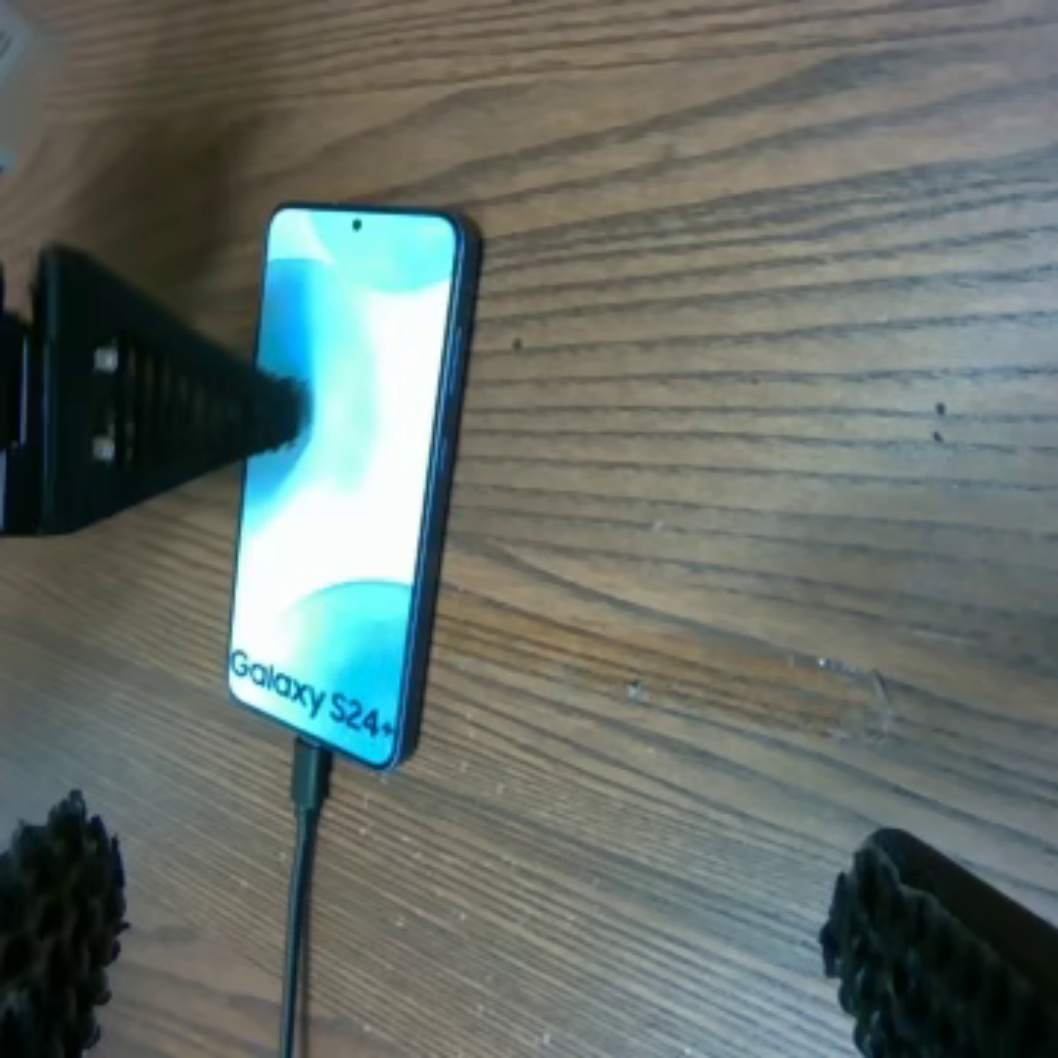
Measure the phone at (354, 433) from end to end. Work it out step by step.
Physical span ≈ 15.7 cm
Edges: (325, 745), (376, 207)
Span in the image = √((376 − 325)² + (745 − 207)²) = 540 px
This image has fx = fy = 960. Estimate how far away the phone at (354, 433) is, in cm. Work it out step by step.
Depth = focal length × physical span ÷ span in the image = 960 × 15.7 ÷ 540 = 27.9 cm
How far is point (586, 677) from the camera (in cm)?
24.7
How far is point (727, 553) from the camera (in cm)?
22.4
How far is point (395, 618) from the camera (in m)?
0.269
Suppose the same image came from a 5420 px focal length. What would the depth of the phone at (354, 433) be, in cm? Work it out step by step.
Depth = focal length × physical span ÷ span in the image = 5420 × 15.7 ÷ 540 = 157.6 cm
